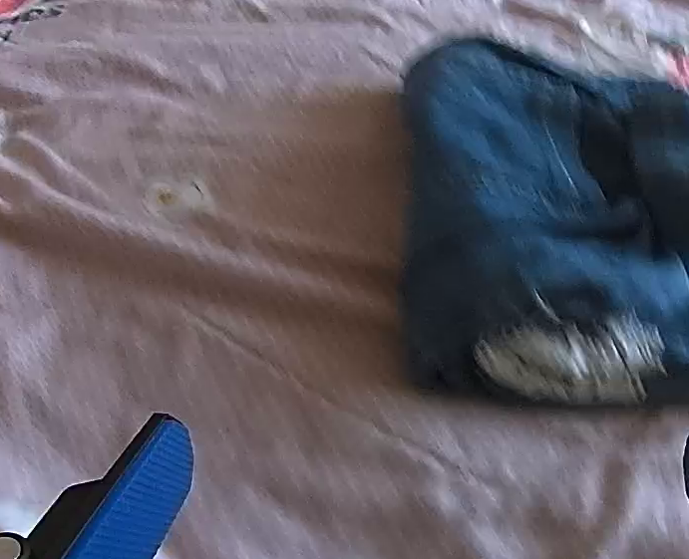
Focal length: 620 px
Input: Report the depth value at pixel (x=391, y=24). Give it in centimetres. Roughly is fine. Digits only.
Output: 38
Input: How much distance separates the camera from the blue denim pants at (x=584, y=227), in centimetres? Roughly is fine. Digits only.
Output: 20
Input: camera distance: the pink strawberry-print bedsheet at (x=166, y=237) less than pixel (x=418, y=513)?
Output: no
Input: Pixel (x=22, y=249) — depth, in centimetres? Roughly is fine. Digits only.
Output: 22
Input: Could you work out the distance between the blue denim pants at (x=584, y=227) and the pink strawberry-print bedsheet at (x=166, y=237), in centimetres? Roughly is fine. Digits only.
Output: 15
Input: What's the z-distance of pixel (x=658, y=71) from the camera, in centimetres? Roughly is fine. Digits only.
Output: 40
